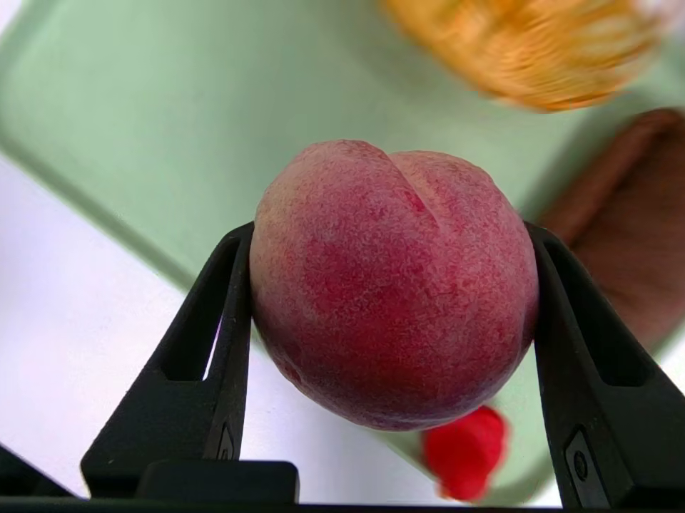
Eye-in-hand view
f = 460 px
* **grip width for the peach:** 61 mm
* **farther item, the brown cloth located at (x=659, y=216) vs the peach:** the brown cloth
